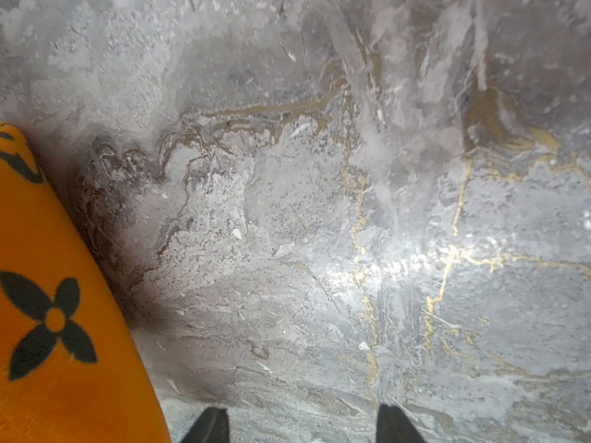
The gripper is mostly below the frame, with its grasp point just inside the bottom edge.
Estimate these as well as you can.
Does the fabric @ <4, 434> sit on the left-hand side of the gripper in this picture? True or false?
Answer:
True.
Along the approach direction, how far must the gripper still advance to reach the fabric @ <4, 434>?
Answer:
Around 0.042 meters.
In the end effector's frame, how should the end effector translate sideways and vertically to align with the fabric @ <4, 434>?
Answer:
Left by 0.147 meters; down by 0.066 meters.
